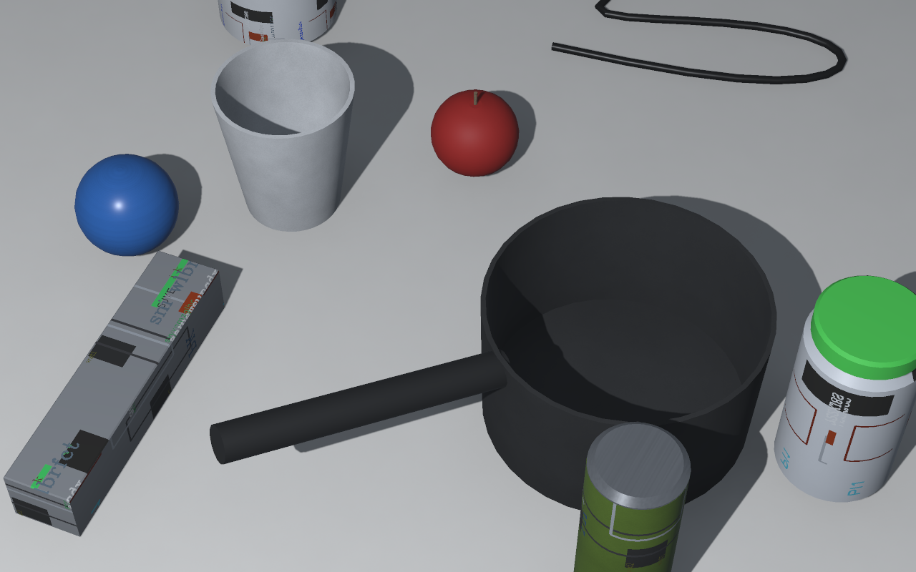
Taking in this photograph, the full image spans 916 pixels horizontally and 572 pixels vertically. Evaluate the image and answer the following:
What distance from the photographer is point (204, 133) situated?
47.45 inches

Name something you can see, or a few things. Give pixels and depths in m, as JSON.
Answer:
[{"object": "pot", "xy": [585, 344], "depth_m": 1.082}, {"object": "box", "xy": [115, 394], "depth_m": 1.011}]

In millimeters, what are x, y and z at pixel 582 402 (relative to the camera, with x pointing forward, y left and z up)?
(1053, -76, -71)

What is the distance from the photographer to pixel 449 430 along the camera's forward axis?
104.4 centimetres

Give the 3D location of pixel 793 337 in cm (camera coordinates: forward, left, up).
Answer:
(109.2, -21.4, -3.3)

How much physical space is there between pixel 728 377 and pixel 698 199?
0.509 ft

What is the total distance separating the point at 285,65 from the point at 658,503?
16.88 inches

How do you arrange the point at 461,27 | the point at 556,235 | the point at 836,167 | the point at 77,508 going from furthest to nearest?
the point at 461,27, the point at 836,167, the point at 556,235, the point at 77,508

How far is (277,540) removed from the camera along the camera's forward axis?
39.10 inches

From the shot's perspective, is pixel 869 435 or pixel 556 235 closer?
pixel 869 435

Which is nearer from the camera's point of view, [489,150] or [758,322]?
[758,322]

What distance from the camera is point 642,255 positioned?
1.072 m

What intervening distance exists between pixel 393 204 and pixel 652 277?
0.191 meters

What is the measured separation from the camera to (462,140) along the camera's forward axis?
1140mm

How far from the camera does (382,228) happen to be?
45.23 inches

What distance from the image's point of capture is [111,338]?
1038 millimetres

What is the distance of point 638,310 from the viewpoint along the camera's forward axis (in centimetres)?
110.0

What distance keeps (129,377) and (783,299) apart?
419 millimetres
